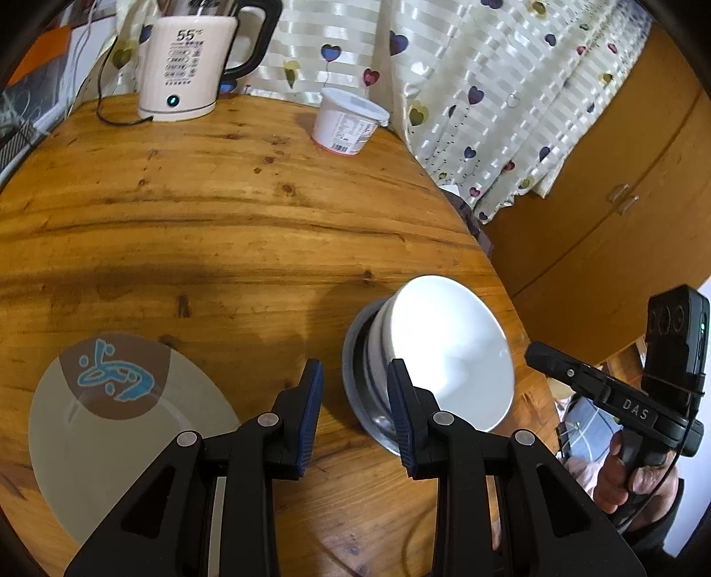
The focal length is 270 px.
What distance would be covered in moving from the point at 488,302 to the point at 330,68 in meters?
0.595

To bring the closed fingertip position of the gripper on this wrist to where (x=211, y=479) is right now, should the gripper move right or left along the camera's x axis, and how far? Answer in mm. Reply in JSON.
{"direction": "left", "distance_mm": 45}

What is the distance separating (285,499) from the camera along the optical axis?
0.447ft

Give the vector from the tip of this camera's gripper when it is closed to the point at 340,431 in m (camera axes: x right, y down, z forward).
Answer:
(-0.009, 0.062, 0.049)

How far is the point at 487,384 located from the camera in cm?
16.4

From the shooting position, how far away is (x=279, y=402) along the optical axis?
0.089 metres

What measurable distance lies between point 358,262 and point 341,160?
21.4 cm

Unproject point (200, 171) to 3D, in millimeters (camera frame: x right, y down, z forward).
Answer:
(-176, -145, 253)

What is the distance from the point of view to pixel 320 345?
0.211m

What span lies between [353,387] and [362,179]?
32.1 cm

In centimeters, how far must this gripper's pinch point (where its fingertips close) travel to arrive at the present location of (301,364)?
7.7

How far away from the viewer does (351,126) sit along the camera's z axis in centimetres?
35.4

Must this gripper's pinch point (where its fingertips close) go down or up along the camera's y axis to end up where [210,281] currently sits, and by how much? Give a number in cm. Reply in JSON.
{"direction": "up", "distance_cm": 4.7}

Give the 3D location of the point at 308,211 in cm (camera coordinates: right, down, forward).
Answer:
(-5.0, -9.5, 29.0)

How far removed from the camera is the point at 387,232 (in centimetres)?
32.9

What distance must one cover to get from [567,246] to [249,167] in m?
0.996

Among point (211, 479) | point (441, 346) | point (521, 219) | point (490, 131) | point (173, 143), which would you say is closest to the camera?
point (211, 479)

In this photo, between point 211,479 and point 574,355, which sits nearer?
point 211,479

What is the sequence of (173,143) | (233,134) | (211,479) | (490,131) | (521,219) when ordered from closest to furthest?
1. (211,479)
2. (173,143)
3. (233,134)
4. (490,131)
5. (521,219)

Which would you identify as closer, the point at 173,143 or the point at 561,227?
the point at 173,143

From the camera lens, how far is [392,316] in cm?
15.2

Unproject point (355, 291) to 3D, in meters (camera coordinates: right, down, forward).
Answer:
(0.002, -0.006, 0.256)

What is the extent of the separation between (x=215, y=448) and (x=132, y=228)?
8.86 inches

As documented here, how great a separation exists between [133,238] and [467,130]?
93.5cm

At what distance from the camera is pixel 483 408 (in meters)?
0.148

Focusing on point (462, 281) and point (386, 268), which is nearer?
point (386, 268)

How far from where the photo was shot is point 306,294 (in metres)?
0.231
